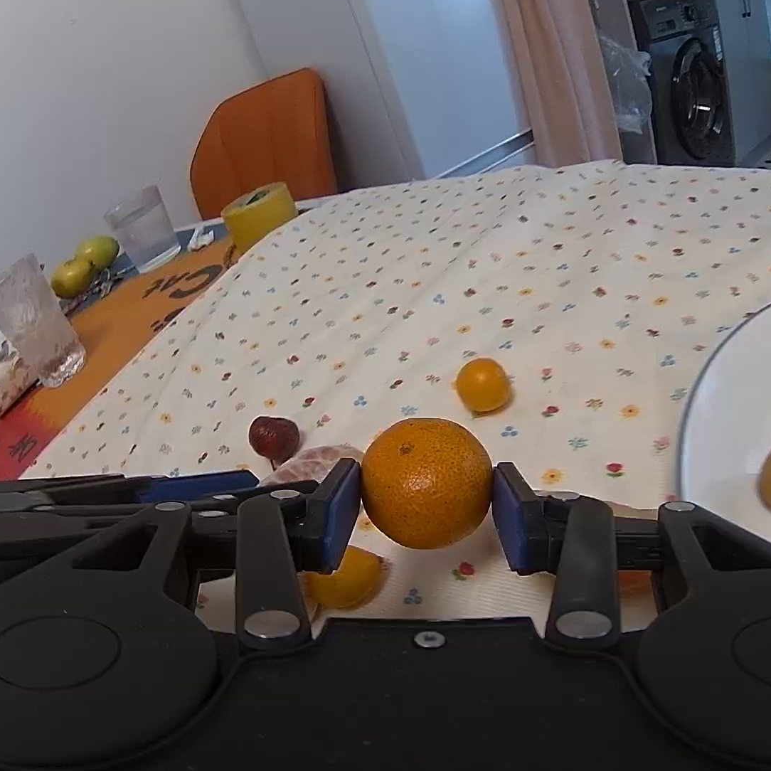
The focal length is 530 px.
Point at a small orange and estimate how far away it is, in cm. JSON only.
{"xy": [483, 386], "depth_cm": 24.2}
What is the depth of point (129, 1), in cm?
94.2
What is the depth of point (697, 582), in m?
0.061
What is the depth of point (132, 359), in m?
0.412
